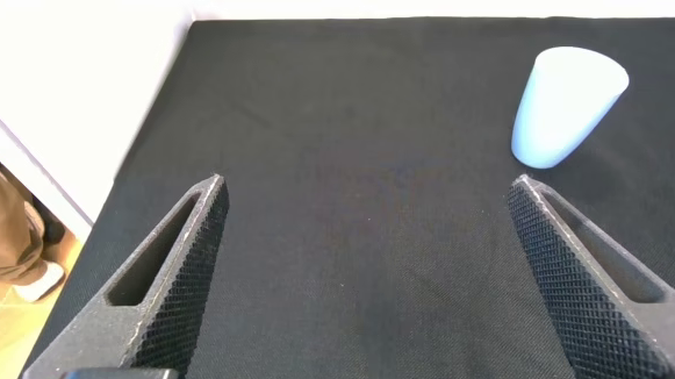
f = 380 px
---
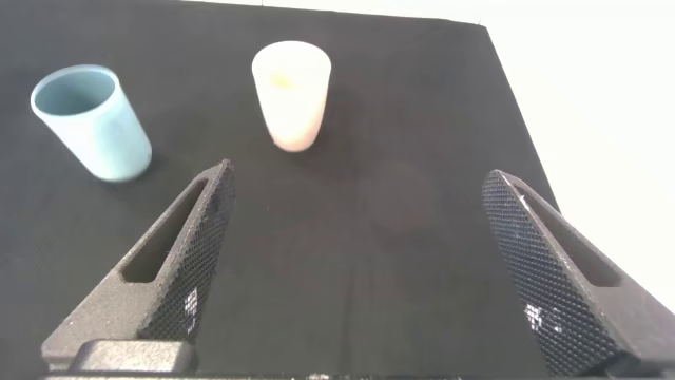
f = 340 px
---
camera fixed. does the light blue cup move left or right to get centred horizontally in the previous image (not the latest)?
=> left
